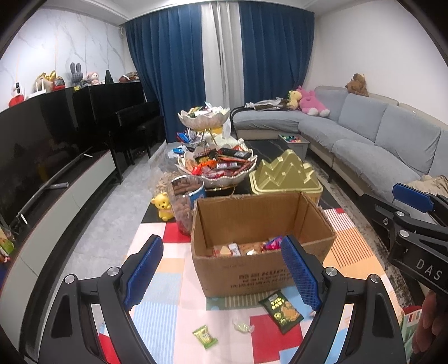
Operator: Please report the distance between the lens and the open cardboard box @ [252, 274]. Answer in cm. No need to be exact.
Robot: 25 cm
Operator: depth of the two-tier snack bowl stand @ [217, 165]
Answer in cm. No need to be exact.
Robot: 54 cm
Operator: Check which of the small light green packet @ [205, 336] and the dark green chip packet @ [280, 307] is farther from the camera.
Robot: the dark green chip packet
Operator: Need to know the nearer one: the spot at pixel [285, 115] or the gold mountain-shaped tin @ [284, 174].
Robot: the gold mountain-shaped tin @ [284, 174]
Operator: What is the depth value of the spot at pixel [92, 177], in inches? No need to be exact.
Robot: 44 in
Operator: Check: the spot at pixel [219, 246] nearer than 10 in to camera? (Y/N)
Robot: N
